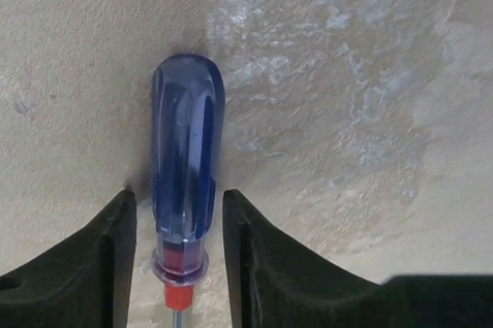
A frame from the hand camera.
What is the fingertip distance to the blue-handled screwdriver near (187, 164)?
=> That's about 2.7 centimetres.
